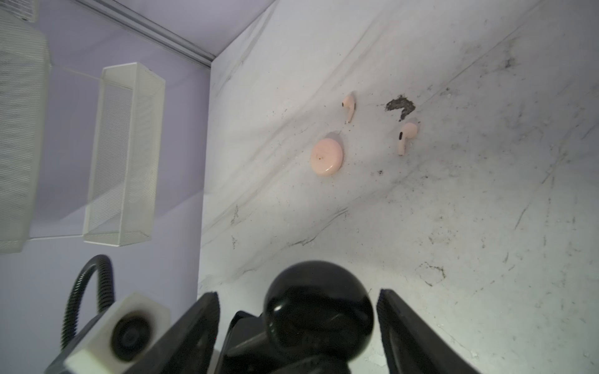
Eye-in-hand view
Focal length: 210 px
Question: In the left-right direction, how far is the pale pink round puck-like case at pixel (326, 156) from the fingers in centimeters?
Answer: 3.9 to the right

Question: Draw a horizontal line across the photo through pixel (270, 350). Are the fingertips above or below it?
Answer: above

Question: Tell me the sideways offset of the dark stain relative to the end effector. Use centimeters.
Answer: 11.9 to the right

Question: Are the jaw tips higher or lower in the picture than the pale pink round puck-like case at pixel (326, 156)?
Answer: lower

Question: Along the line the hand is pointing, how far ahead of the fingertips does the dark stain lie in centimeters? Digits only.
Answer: 19.0

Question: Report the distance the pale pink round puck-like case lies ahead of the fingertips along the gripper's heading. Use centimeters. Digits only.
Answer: 20.4

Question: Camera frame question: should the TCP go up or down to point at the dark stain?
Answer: up

